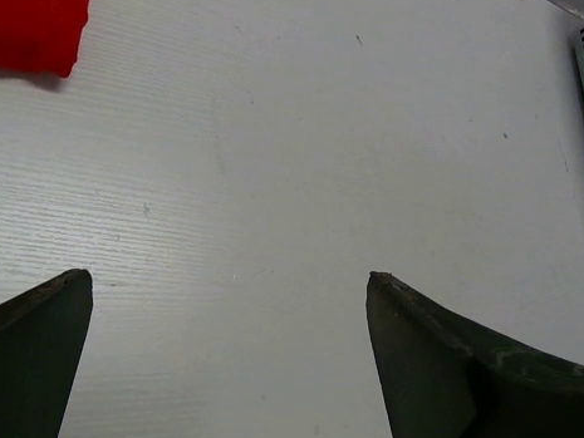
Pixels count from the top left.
Measured in 3D, the distance from the surface at <511, 221> to the surface at <583, 360> is 0.167 m.
Measured in 3D, the distance from the surface at <129, 128> to the surface at <201, 408> is 0.183 m.
Measured in 3D, the distance from the surface at <21, 43> to the surface at <197, 318> is 0.191 m.
Comparing how far the surface at <511, 221> and the surface at <201, 408> are from the camera, the farther is the surface at <511, 221>.
When the surface at <235, 385> and the surface at <583, 360> are compared by distance to the camera, the closer is the surface at <235, 385>.
